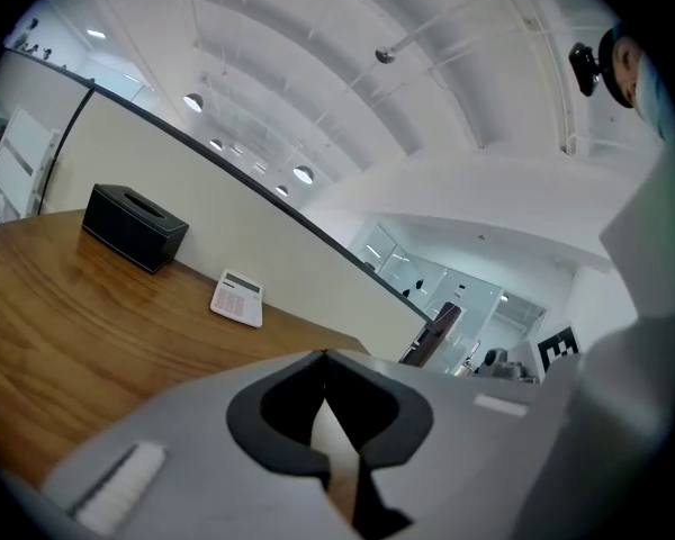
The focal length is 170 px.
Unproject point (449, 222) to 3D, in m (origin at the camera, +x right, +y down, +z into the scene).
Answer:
(1.463, -0.616, 1.977)

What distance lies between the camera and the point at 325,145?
11.674 feet

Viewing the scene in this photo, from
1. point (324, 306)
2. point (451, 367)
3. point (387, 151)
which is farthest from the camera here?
point (387, 151)

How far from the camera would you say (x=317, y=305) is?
22.37 inches

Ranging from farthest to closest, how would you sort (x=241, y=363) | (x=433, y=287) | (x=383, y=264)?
1. (x=383, y=264)
2. (x=433, y=287)
3. (x=241, y=363)

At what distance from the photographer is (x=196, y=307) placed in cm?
25.8

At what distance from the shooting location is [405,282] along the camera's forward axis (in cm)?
409.7

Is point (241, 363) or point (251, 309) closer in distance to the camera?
point (241, 363)

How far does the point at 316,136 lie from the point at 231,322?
4.505 metres

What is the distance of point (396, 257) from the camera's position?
440.1cm

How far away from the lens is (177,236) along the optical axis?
0.276 metres

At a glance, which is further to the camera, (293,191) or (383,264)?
(293,191)

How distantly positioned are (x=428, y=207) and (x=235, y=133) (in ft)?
17.687

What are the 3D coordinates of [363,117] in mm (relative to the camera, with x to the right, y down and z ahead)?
(542, -2862, 2551)

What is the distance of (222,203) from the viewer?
0.343m

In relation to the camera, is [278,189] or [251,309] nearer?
[251,309]

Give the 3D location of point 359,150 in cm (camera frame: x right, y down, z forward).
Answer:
(53.0, -271.1, 337.9)

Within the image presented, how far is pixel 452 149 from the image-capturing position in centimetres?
219.4

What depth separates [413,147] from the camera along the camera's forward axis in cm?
277.2

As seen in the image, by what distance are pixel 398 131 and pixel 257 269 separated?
362.0 centimetres

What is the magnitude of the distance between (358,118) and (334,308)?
367.5 centimetres

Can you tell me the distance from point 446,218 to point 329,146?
10.570 ft

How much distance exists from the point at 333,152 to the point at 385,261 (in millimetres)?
3030
